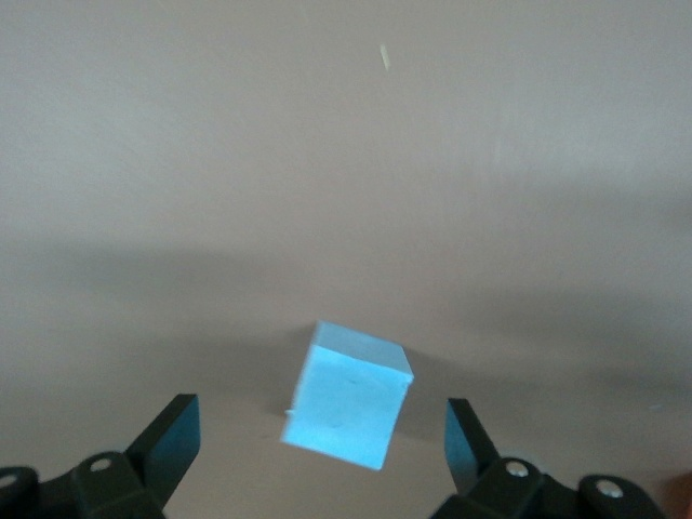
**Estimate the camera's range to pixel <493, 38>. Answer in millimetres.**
Looks like 270 mm.

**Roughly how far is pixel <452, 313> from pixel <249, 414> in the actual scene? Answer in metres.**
Looks like 0.160 m.

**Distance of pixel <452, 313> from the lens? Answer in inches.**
It's about 11.3 in away.

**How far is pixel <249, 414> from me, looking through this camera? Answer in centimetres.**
The camera is 29.6 cm from pixel <249, 414>.

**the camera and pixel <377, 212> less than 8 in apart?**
Nope.

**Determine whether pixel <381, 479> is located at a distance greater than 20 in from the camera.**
Nope.

